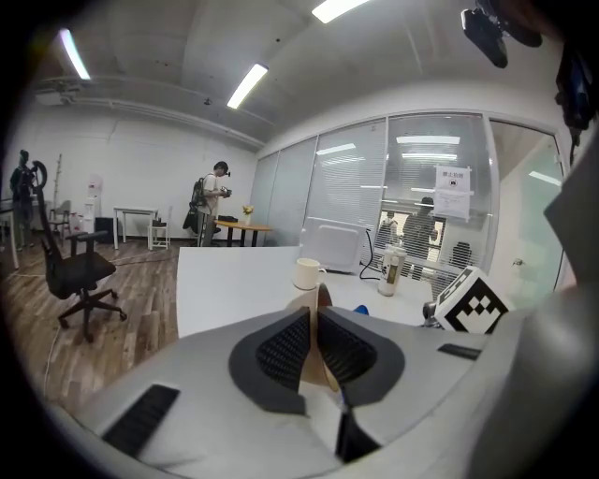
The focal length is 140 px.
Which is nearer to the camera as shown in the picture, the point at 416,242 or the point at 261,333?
the point at 261,333

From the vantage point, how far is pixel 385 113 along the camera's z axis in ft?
4.266

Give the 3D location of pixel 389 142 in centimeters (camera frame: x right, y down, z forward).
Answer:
(93.5, -106.7, 131.7)

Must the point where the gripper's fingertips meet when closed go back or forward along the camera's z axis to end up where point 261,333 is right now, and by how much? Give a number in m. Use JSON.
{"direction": "back", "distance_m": 0.046}

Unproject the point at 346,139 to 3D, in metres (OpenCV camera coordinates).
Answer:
(0.535, -1.336, 1.717)

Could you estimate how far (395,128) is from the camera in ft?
4.109

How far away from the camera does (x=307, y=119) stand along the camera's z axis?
2292 millimetres

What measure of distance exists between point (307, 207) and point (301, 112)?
217.4cm

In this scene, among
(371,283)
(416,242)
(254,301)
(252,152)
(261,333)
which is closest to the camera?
(261,333)

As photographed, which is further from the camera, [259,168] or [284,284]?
[259,168]

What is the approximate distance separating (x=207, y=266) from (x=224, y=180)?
3493 millimetres

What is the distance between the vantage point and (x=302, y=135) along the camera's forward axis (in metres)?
2.337

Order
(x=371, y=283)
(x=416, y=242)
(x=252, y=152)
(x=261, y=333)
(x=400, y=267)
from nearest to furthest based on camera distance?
(x=261, y=333)
(x=400, y=267)
(x=371, y=283)
(x=416, y=242)
(x=252, y=152)

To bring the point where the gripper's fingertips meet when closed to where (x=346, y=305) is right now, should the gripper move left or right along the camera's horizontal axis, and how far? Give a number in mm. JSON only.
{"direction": "right", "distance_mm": 110}

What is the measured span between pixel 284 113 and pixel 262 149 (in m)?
1.111

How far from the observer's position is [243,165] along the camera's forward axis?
3390 millimetres

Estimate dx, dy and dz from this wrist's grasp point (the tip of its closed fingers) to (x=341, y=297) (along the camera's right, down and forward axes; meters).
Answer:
(0.103, 0.158, 0.341)

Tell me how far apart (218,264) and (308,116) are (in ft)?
9.969

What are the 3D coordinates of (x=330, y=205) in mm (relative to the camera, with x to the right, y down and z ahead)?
(299, -398, 1839)

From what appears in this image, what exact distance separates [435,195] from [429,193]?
0.068 metres

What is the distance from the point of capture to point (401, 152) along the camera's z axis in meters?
1.229

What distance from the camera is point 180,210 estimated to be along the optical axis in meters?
2.496

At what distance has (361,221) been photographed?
1535 millimetres

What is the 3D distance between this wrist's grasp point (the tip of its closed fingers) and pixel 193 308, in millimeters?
328

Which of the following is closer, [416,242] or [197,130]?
[416,242]

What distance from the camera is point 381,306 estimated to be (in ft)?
1.342

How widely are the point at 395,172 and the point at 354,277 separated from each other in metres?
1.288
